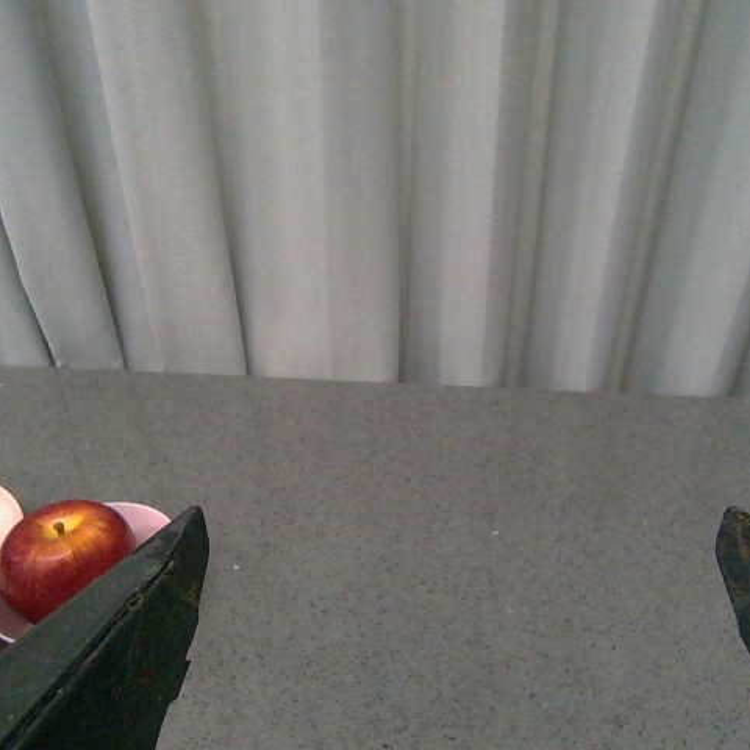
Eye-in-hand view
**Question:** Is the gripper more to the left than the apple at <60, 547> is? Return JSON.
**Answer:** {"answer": false}

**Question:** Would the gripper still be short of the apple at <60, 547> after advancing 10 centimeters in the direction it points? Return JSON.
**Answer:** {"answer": true}

